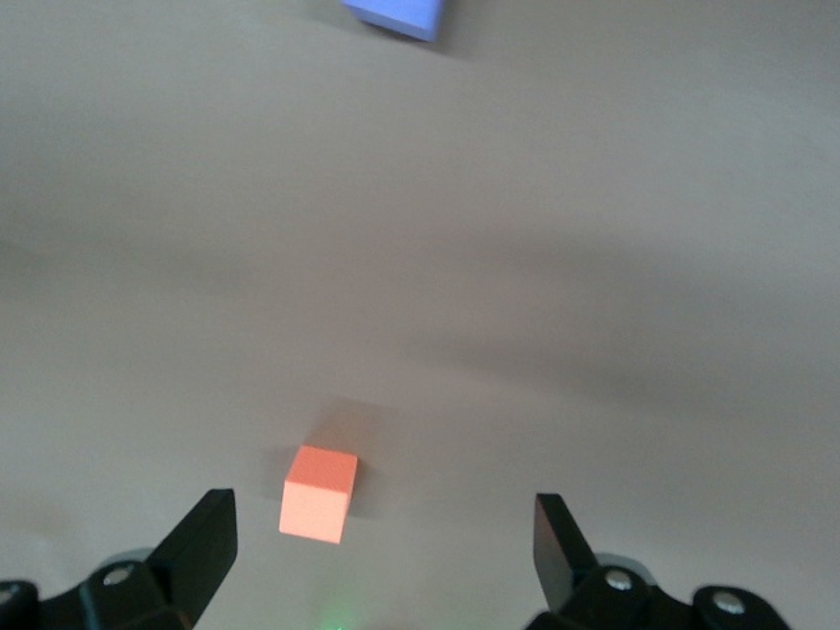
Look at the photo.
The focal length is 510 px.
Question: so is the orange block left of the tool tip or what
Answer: yes

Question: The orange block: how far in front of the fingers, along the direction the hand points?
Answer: The orange block is 0.298 metres ahead.

